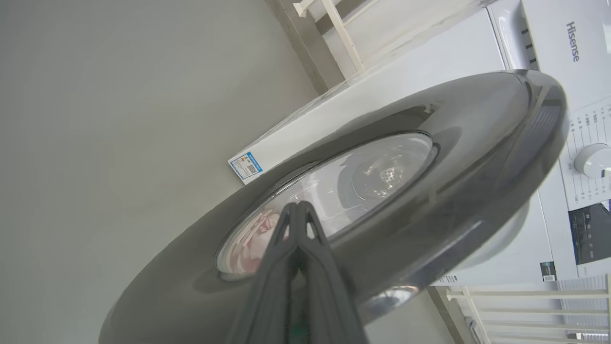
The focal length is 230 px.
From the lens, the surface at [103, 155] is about 499 mm away.
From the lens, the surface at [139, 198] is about 530 mm away.
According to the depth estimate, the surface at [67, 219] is 429 mm from the camera.
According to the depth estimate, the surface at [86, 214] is 453 mm from the camera.
